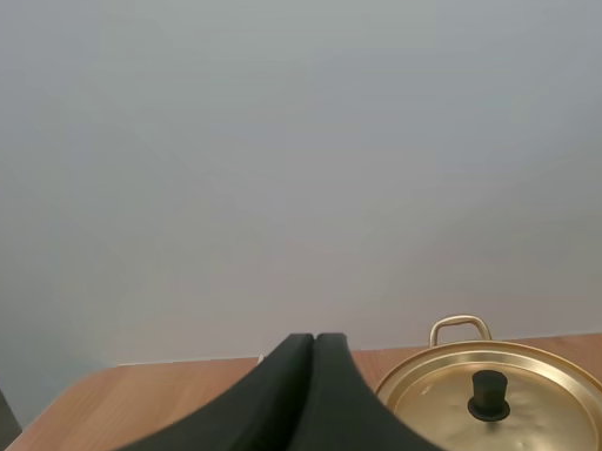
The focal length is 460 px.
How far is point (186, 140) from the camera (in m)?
0.449
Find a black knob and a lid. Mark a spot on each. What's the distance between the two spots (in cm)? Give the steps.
Black knob: pixel (487, 406), depth ≈ 30.1 cm
Lid: pixel (542, 433), depth ≈ 28.9 cm
Difference across the image ≈ 3.5 cm
Depth difference = 30.1 - 28.9 = 1.2 cm
Distance = √(difference across the image² + depth difference²) = √(3.5² + 1.2²) = 3.7 cm
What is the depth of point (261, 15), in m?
0.408
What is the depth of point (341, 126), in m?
0.443
